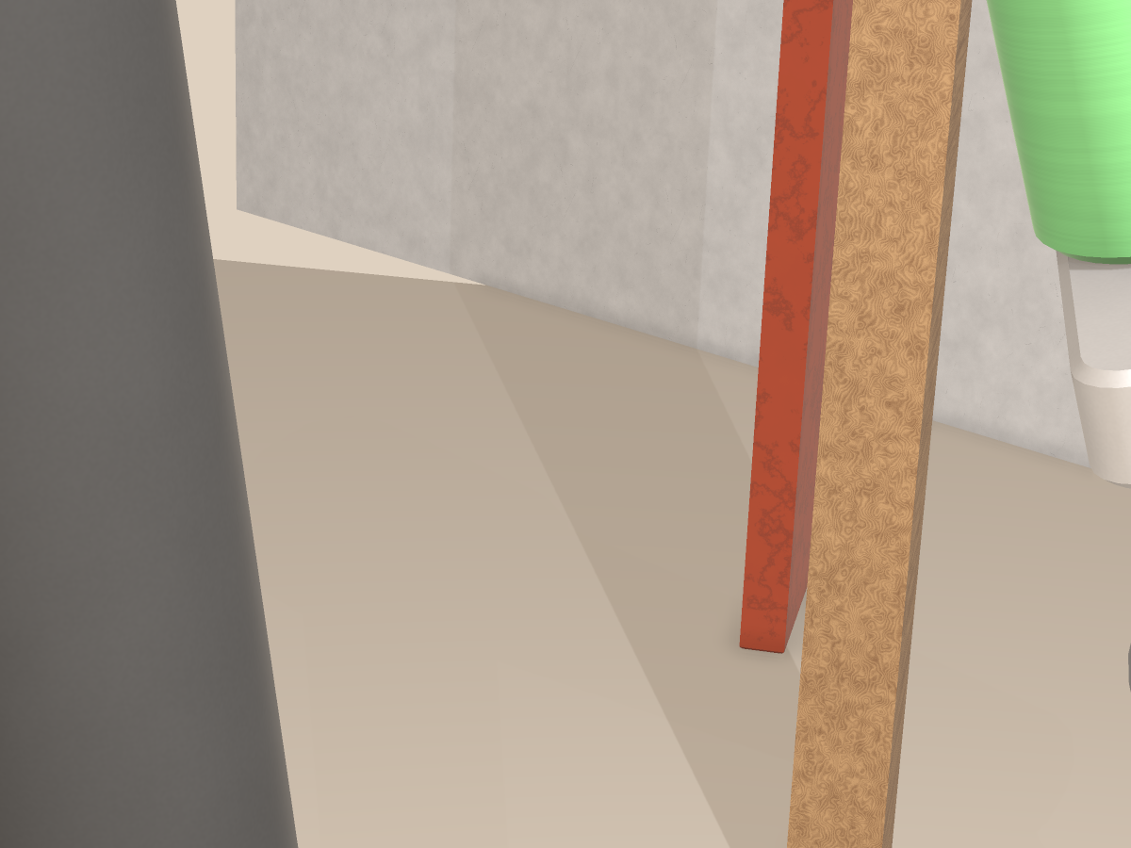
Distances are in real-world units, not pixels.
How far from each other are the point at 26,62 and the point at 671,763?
8.239 feet

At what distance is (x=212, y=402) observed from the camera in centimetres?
29.8

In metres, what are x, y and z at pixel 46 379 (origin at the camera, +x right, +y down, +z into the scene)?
(-0.066, -0.006, 0.277)

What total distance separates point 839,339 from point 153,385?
6.079ft

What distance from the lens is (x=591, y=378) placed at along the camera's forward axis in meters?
4.32

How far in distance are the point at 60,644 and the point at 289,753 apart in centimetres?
246.3

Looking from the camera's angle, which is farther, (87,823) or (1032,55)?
(1032,55)

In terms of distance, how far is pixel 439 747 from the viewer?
274.0 centimetres

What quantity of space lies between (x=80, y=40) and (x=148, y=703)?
91 mm

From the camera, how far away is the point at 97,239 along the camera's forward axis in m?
0.28

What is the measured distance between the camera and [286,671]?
2.94 meters

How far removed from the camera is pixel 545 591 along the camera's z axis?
127.92 inches

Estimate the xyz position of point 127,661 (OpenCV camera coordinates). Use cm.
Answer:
(-5.9, 3.2, 29.5)

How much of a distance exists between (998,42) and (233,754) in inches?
9.79

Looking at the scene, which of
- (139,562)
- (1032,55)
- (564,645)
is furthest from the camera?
(564,645)

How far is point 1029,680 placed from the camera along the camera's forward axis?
3007 mm

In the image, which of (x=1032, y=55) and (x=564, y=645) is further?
(x=564, y=645)

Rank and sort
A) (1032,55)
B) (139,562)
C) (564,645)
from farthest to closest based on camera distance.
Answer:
1. (564,645)
2. (1032,55)
3. (139,562)

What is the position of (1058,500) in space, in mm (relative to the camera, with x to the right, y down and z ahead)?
(846, 132, 3730)

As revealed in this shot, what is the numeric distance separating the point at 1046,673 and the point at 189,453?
9.359 ft

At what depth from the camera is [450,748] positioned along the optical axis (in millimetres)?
2739

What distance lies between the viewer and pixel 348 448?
12.620ft
